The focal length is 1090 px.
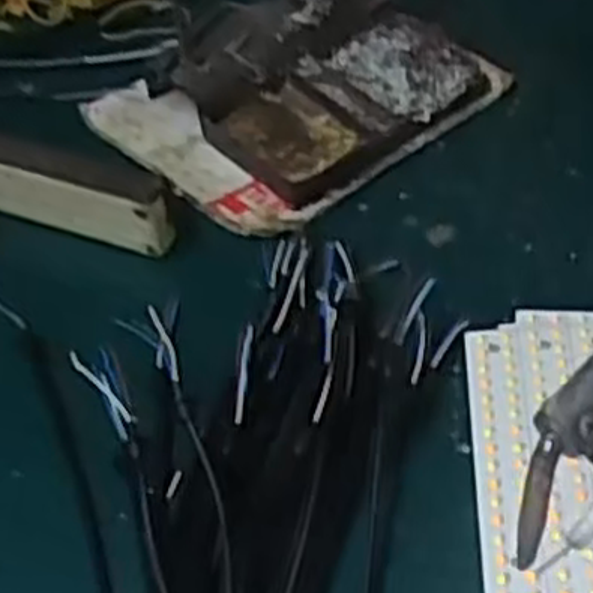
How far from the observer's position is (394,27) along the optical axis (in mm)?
499

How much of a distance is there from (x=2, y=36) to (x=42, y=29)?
1.8cm

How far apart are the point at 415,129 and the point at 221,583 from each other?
0.221 metres

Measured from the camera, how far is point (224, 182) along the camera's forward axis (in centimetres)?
45.3

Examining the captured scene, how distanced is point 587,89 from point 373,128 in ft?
0.338

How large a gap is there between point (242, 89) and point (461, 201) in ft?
0.346

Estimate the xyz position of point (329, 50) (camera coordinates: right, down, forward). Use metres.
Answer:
(0.015, -0.108, 0.491)

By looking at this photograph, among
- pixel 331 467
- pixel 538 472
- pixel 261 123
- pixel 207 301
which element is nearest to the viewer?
pixel 538 472

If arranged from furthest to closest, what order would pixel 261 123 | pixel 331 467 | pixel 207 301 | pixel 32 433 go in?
1. pixel 261 123
2. pixel 207 301
3. pixel 32 433
4. pixel 331 467

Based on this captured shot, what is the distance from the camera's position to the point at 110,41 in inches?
20.58

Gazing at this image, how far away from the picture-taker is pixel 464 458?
13.79 inches

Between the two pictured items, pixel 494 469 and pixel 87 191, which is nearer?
pixel 494 469

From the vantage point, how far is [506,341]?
0.378 metres

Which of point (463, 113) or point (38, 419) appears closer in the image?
point (38, 419)

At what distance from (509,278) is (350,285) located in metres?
0.061

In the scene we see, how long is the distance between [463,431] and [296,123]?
169mm

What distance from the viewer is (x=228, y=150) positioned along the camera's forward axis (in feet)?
1.520

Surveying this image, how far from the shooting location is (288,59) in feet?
1.576

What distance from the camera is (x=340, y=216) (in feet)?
1.422

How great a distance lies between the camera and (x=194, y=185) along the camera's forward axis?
1.485 ft

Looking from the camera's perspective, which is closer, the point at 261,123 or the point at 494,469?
the point at 494,469

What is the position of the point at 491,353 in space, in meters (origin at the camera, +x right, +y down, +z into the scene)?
(0.068, 0.020, 0.374)

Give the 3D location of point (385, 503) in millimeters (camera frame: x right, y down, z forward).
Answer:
(28, 65, 337)
